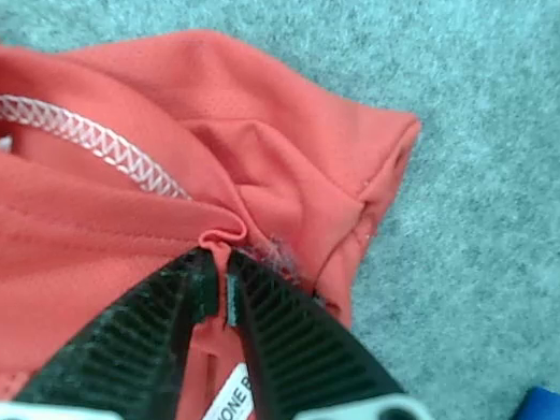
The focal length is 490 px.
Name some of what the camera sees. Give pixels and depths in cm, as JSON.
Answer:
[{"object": "white label", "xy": [220, 418], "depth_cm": 13.0}]

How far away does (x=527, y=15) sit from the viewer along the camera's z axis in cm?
13.1

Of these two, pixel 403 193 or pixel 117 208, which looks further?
pixel 403 193

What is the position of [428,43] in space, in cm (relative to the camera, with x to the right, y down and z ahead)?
(3.9, -4.3, 12.9)

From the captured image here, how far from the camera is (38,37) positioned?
0.12 meters

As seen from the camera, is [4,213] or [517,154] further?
[517,154]

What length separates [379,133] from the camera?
12.4 centimetres

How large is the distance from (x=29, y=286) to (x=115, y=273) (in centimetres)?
2.1

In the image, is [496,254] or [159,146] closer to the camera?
[159,146]

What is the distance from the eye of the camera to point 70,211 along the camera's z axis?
0.372 feet

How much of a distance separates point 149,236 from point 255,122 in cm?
3.9

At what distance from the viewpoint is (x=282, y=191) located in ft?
0.41

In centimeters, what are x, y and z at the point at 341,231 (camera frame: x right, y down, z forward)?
(1.5, 0.5, 12.5)

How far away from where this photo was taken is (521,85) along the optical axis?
13.5cm

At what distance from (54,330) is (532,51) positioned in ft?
0.47

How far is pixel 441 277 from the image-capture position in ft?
0.47

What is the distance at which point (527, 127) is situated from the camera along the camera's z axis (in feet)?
0.45
